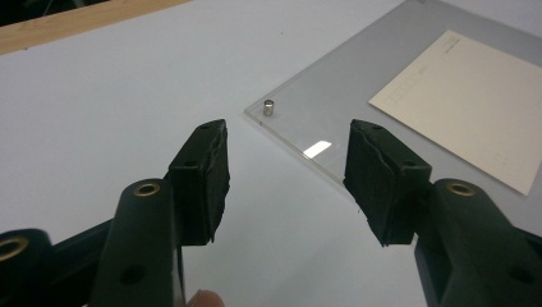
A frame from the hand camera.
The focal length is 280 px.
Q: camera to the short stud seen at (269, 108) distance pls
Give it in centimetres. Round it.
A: Roughly 23 centimetres.
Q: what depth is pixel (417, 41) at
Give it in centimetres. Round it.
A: Roughly 31 centimetres.
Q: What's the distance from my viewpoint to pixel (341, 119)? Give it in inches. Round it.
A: Roughly 9 inches.
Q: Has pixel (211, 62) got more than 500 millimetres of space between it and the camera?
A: No.
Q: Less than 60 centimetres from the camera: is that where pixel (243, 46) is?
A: Yes.
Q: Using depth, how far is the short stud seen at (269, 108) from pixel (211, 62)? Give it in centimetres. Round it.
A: Roughly 9 centimetres.
